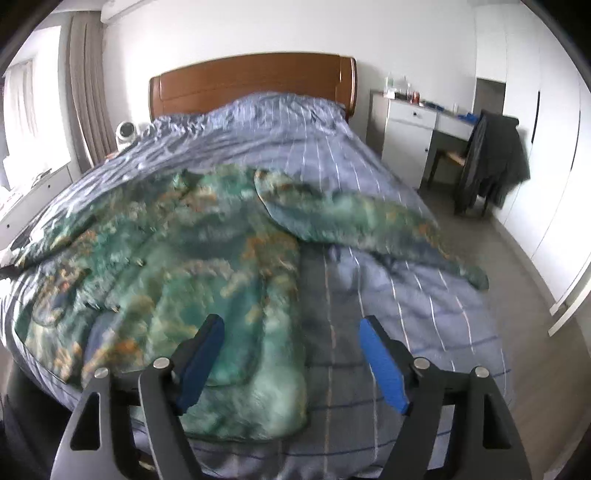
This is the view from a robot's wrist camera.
distance from pixel [373, 289] to the jacket located at [177, 259]: 29 centimetres.
distance from camera to pixel [256, 77]: 137 centimetres.
d_depth(pixel [311, 118], the jacket located at [177, 259]): 91 centimetres.
pixel [262, 163] depth: 67 centimetres.
pixel [116, 312] observed depth: 23 centimetres.
range to pixel [373, 289]: 30 centimetres.
pixel [126, 130] z distance from camera: 153 centimetres.
Euclidean pixel [116, 312]–pixel [126, 130]: 230 centimetres.
